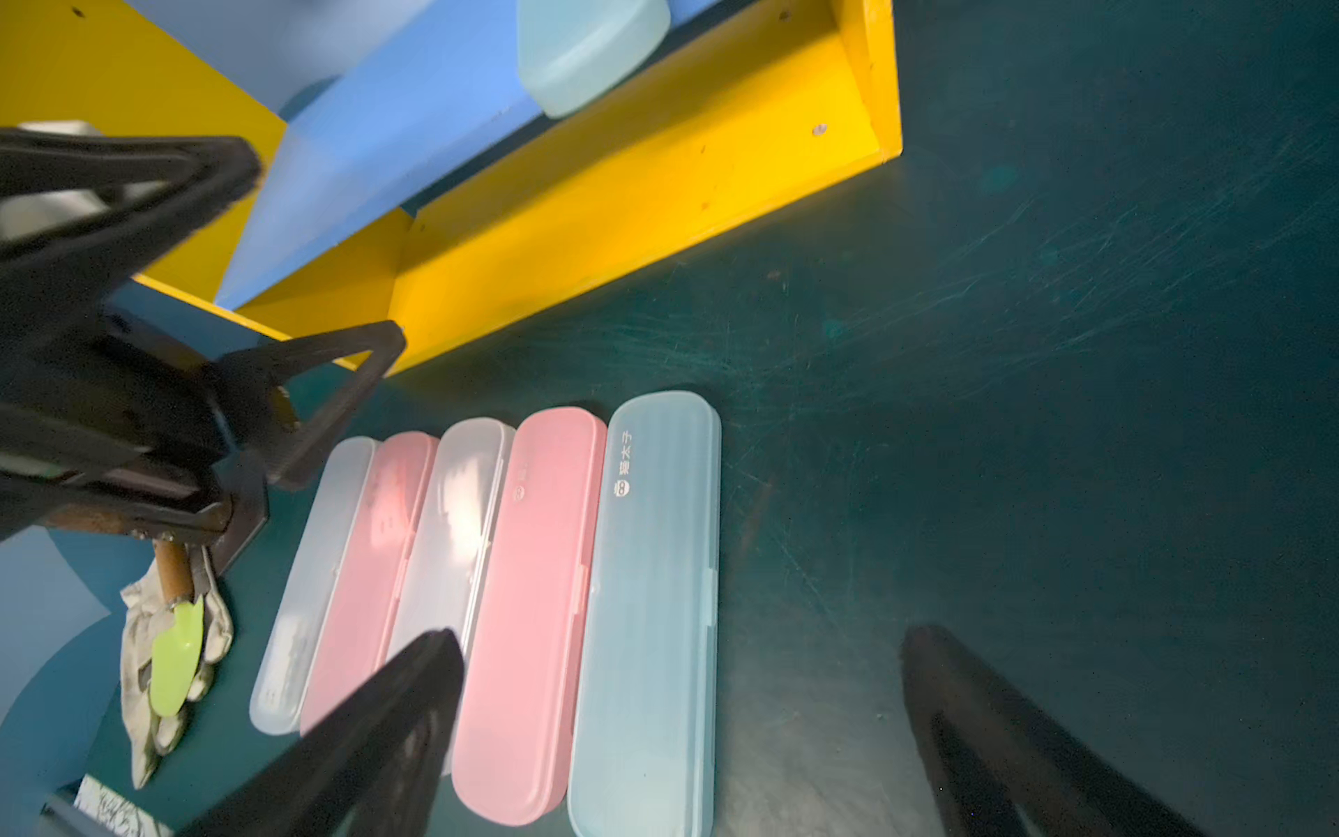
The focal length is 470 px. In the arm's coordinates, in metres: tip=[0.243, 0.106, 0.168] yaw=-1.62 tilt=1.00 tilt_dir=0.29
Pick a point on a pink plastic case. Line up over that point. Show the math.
Pink plastic case: at (365, 600)
Spot straight below the gripper: (829, 652)
Gap right in the image: about -0.342 m
Gap up in the image: about 0.028 m
Image right, in the arm's axes = (cos(yaw), sin(yaw)) = (cos(-1.62), sin(-1.62)) = (-0.049, -0.999)
Image up, in the arm's axes = (-sin(yaw), cos(yaw)) = (0.999, -0.049)
Move = gap right * image right + gap up * image up = -0.342 * (-0.049, -0.999) + 0.028 * (0.999, -0.049) = (0.045, 0.340) m
New position = tip + move = (0.243, 0.106) + (0.045, 0.340) = (0.288, 0.446) m
Distance to move = sqrt(0.045^2 + 0.340^2) = 0.343 m
Lined up before moving (within 0.02 m)? 0.343 >= 0.02, so no
